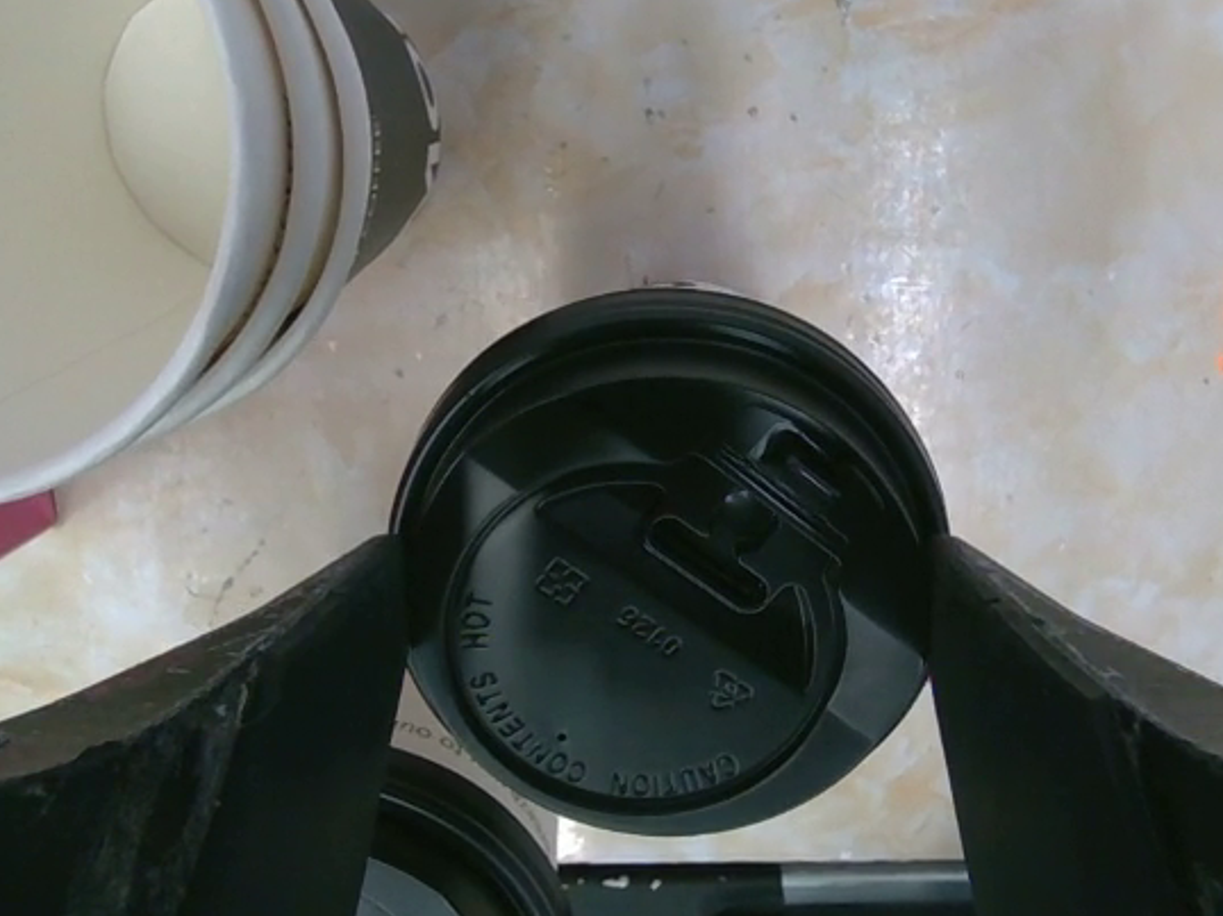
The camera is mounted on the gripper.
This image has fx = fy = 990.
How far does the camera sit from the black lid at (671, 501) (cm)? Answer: 13.5
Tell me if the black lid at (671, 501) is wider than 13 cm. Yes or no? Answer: No.
